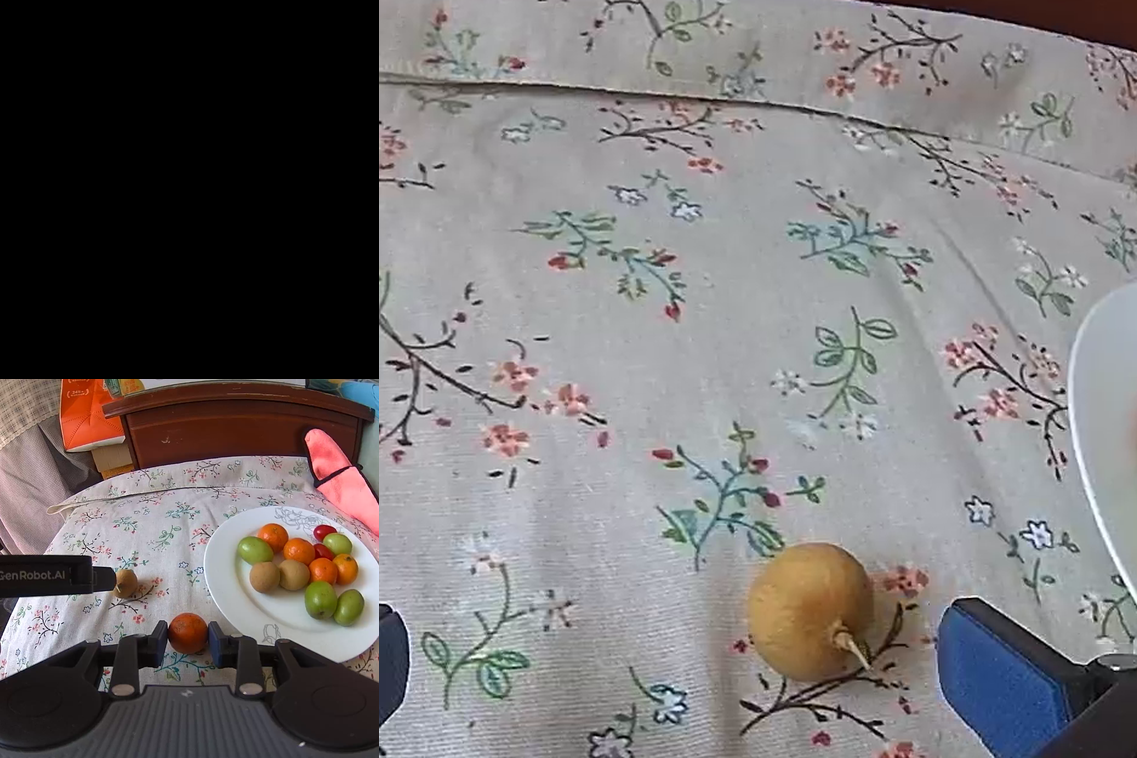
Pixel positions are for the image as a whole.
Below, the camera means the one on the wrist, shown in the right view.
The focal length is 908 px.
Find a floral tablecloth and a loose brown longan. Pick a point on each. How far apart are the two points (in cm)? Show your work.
Floral tablecloth: at (497, 347), depth ≈ 24.2 cm
Loose brown longan: at (808, 610), depth ≈ 18.4 cm
Offset in the image plane ≈ 9.6 cm
Depth offset = 24.2 − 18.4 = 5.8 cm
Distance = √(offset in the image plane² + depth offset²) = √(9.6² + 5.8²) = 11.2 cm
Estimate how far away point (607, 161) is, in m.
0.305
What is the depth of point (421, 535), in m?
0.203
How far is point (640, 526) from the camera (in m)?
0.215
